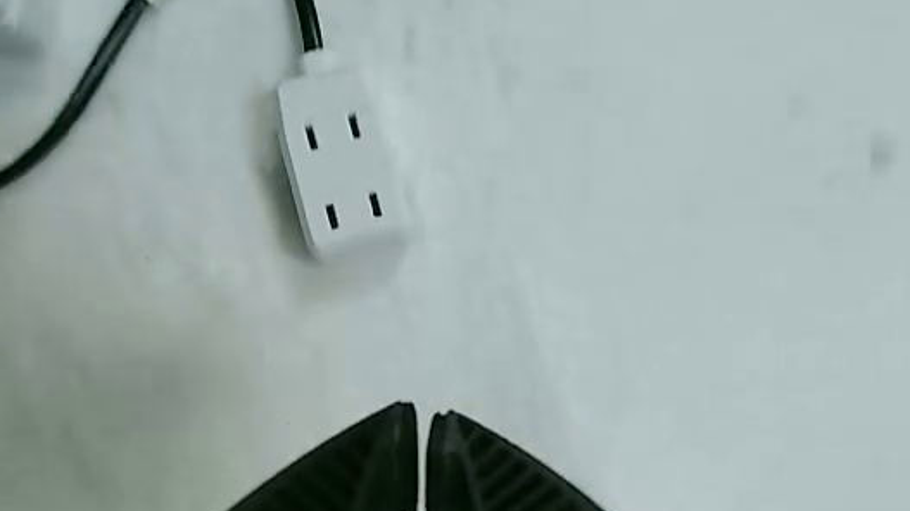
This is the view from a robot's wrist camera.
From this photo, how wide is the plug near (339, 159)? 0.028 m
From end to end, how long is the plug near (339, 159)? 0.054 m
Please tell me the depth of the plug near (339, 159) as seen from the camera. 0.205 m
